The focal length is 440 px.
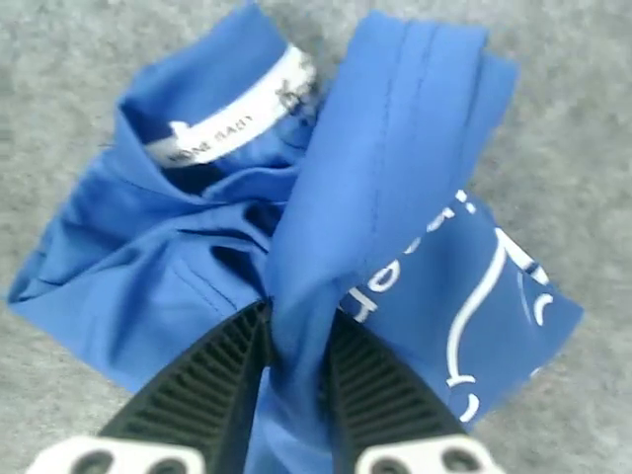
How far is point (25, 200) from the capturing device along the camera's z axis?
0.15 metres

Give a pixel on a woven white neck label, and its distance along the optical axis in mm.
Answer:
[232,110], 124 mm

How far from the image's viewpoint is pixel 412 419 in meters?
0.09

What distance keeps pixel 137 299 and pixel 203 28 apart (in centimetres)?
8.8

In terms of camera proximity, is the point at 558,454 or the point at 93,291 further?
the point at 558,454

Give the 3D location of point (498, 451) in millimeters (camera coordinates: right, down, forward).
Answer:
(77, 95, 199)

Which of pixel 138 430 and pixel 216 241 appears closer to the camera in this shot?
pixel 138 430

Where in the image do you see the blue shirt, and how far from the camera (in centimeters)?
(198, 257), 13.8 centimeters

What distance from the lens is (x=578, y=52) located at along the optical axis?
151mm

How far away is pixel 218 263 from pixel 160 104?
0.160ft

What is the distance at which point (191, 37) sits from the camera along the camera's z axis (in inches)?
5.62

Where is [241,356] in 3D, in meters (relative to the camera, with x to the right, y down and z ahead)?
(-0.019, 0.028, 0.103)

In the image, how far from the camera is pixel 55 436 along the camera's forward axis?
0.18 m

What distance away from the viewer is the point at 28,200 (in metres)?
0.15

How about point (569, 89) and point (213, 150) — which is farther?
point (569, 89)

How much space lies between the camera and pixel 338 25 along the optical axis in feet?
0.47

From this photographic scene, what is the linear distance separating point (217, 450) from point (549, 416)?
17.0 centimetres

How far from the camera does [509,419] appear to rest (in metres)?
0.19

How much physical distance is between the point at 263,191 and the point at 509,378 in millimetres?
105
